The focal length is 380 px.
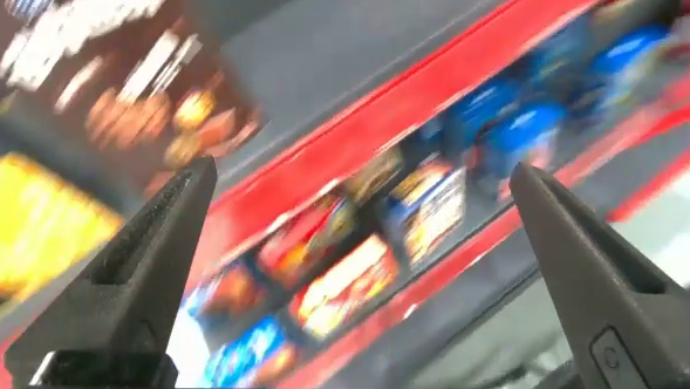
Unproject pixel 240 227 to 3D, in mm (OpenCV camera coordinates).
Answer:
(-65, 21, 239)

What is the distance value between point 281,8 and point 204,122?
153 mm

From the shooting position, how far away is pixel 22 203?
0.19 metres

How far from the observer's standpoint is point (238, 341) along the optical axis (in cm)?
48.8

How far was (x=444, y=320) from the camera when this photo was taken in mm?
853

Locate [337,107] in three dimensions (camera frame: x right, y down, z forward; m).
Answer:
(-0.004, -0.055, 0.243)

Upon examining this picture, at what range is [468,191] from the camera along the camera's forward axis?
539mm

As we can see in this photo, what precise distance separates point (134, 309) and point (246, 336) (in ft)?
1.49

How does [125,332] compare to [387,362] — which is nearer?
[125,332]

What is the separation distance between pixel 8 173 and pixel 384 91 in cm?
20.7

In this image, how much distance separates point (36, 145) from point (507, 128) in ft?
1.69

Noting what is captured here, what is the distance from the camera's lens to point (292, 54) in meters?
0.28

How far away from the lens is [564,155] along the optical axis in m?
0.58

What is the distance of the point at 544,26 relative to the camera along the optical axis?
0.886 feet

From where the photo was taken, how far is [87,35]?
157mm

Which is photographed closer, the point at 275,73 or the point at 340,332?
the point at 275,73

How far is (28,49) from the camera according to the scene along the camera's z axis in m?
0.15

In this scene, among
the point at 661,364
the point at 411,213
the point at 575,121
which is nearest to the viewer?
the point at 661,364

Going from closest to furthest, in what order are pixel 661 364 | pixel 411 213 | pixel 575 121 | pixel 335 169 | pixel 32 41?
pixel 661 364
pixel 32 41
pixel 335 169
pixel 411 213
pixel 575 121

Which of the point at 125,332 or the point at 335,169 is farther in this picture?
the point at 335,169

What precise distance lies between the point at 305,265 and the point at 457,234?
228 millimetres

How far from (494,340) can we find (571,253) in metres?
1.02

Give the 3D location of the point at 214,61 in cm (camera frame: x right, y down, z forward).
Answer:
(-6.8, -6.9, 19.8)
